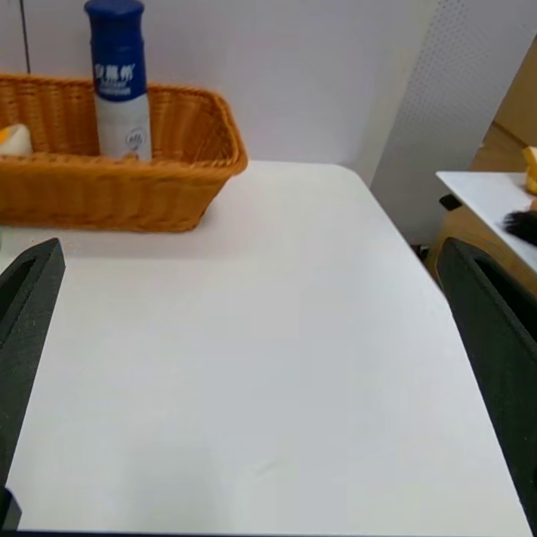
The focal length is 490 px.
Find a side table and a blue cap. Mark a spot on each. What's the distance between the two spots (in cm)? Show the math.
Side table: pixel (482, 192), depth ≈ 117.2 cm
Blue cap: pixel (116, 24), depth ≈ 38.3 cm
Offset across the image ≈ 73.3 cm
Depth offset = 117.2 - 38.3 = 78.9 cm
Distance = √(offset across the image² + depth offset²) = √(73.3² + 78.9²) = 107.7 cm
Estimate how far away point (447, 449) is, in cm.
32.9
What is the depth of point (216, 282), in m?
0.438
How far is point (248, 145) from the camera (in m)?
0.619
